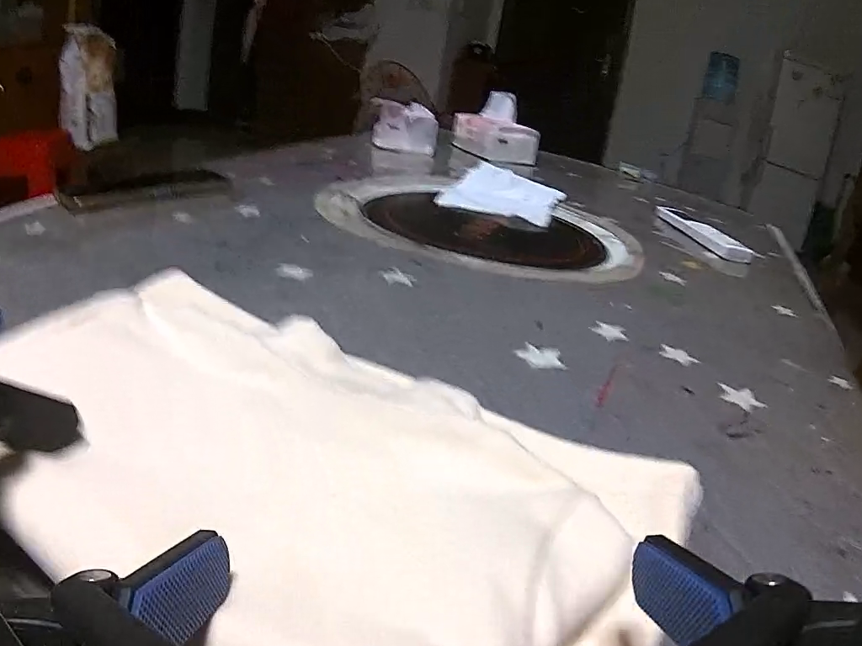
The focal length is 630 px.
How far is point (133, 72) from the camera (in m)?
3.979
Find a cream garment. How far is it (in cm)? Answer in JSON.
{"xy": [418, 548], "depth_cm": 17.2}
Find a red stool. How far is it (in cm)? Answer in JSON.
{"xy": [39, 156], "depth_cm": 160.5}
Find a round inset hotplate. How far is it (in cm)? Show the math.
Position in the image: (582, 247)
Edge pixels: (319, 192), (643, 263)
Apparent size = √((643 − 319)² + (263 − 192)²) = 332 px
True size ≈ 31.6 cm
Distance from the camera = focal length × true size / apparent size = 630 × 31.6 / 332 = 60.0 cm
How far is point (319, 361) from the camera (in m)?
0.262
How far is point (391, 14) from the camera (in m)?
3.858
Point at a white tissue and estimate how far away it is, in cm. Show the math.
Position in the image: (493, 191)
Edge pixels: (456, 182), (557, 204)
Apparent size = √((557 − 456)² + (204 − 182)²) = 103 px
True size ≈ 11.6 cm
Distance from the camera = focal length × true size / apparent size = 630 × 11.6 / 103 = 71.0 cm
